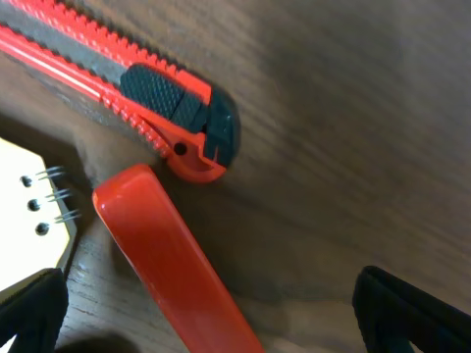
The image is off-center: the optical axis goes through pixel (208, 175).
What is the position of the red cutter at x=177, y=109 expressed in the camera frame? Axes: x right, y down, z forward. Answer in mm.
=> (-12, -26, 123)
